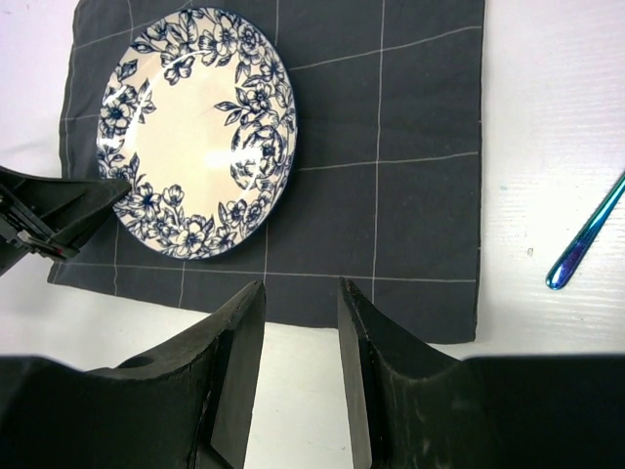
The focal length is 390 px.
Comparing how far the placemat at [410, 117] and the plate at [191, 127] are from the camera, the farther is the plate.
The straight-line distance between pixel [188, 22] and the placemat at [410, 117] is 23.0 cm.
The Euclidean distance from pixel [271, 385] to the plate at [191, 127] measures 24.5 cm.
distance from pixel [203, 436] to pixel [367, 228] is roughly 23.3 cm
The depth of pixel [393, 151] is 28.2 cm.
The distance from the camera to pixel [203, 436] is 6.8 cm.
